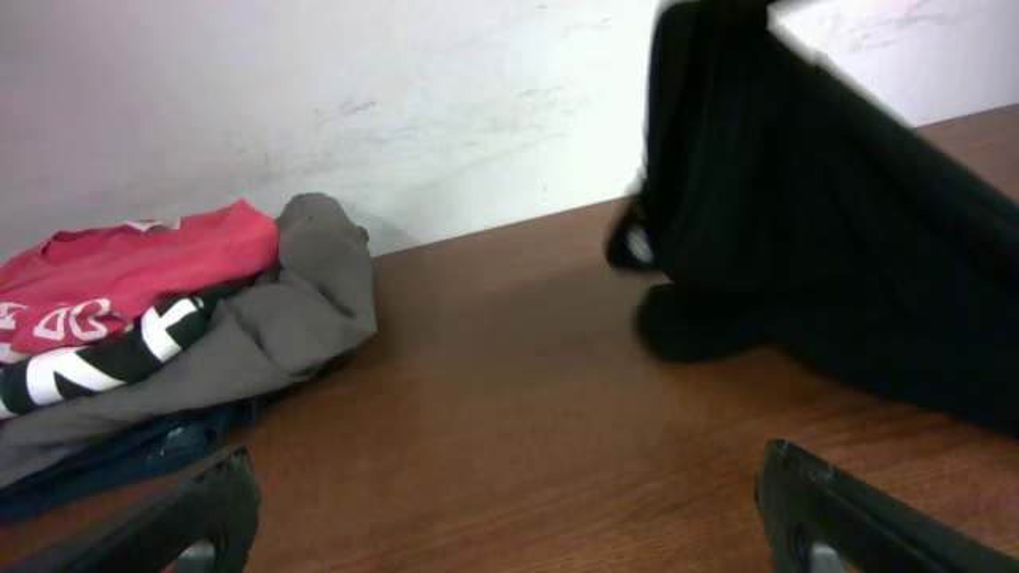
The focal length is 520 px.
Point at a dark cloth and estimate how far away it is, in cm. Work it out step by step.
Position in the image: (167, 443)
Edges: (119, 433), (135, 481)
Apparent span = √((135 − 119)² + (481 − 433)²) = 51 px
True span ≈ 3.6 cm
Distance from the camera = focal length × true span / apparent span = 520 × 3.6 / 51 = 36.7 cm
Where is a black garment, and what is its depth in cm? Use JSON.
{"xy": [790, 217], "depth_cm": 30.9}
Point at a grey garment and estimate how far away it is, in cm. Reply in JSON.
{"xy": [298, 317], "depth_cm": 38.3}
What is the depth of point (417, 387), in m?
0.394
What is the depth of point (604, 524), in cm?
26.7
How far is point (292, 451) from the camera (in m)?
0.356
